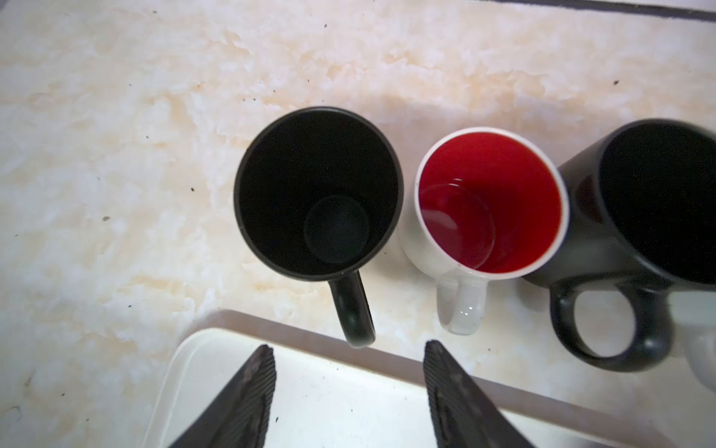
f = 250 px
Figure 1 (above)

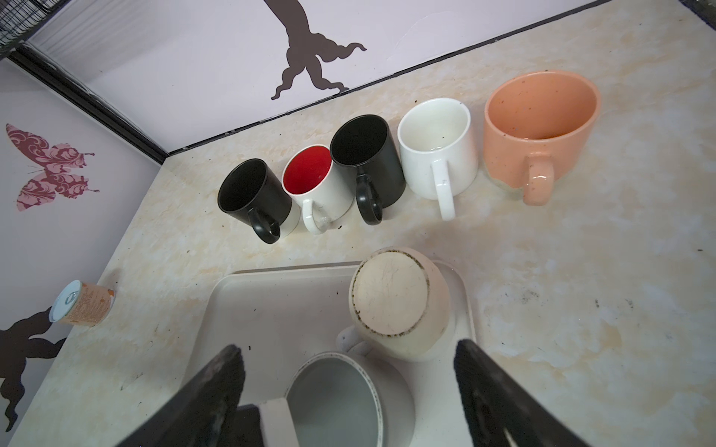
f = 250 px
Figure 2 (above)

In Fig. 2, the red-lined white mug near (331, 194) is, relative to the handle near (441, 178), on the left.
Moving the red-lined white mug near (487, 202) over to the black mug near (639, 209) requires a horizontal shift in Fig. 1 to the right.
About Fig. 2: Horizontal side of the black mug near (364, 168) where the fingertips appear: left
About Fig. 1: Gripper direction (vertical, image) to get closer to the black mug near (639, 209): up.
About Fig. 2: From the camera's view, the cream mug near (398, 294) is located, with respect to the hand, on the right.
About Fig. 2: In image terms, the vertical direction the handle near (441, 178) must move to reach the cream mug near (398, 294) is down.
